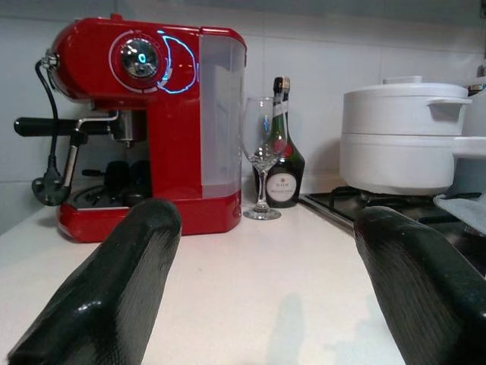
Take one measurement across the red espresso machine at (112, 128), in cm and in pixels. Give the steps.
True size ≈ 31.3 cm
Endpoints: (14, 125), (238, 133)
Size in pixels = √((238 − 14)² + (133 − 125)²) = 224 px
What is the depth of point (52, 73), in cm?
38.7
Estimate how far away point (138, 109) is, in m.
0.398
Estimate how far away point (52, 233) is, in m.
0.424
